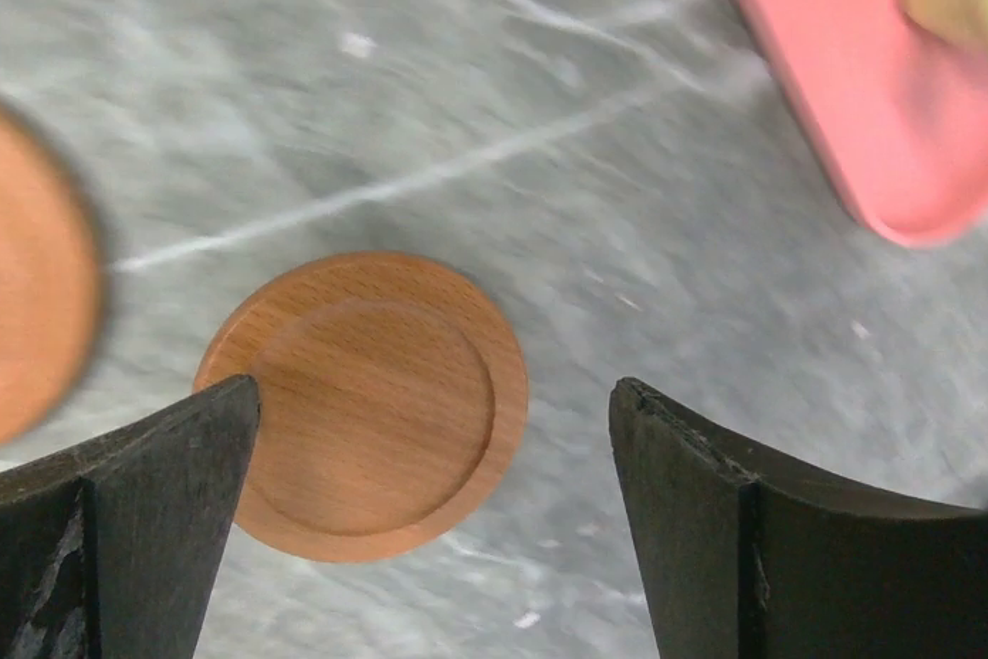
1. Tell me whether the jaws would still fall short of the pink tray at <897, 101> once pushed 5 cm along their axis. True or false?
True
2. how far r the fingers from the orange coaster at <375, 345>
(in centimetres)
1.8 cm
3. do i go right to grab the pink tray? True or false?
True
